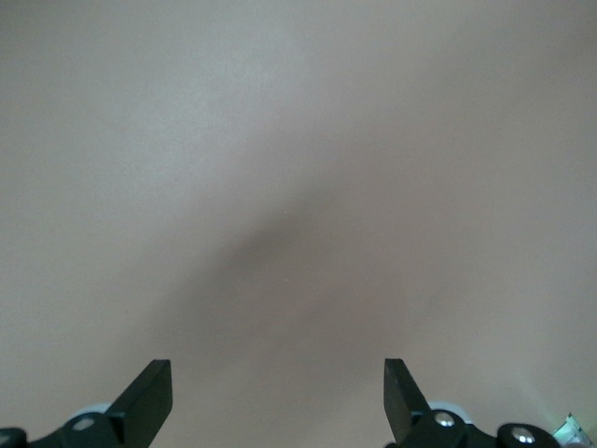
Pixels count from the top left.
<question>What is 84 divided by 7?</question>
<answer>12</answer>
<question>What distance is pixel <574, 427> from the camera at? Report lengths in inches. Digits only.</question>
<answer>21.5</answer>
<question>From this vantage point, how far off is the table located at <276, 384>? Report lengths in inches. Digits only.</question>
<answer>16.8</answer>
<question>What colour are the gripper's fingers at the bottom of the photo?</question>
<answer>The gripper's fingers are black.</answer>
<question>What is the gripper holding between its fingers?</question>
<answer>Nothing</answer>
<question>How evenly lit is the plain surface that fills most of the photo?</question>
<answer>It is unevenly lit, with a brighter patch at the upper left and a soft dark shadow near the middle.</answer>
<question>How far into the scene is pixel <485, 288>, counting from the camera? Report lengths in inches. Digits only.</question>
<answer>18.4</answer>
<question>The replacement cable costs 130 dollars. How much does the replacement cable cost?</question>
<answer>130 dollars</answer>
